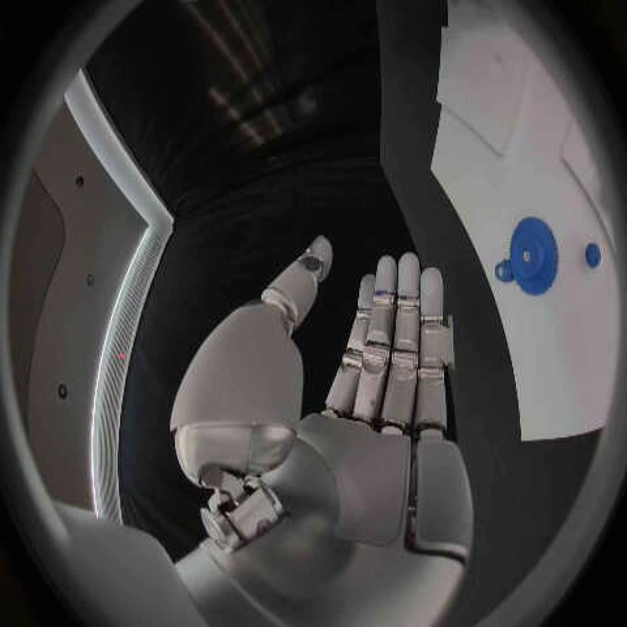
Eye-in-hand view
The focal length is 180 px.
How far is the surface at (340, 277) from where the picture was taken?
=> about 72.4 centimeters
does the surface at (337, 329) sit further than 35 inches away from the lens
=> no
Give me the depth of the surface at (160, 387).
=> about 73.7 centimeters
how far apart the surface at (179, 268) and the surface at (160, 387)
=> about 62.4 centimeters
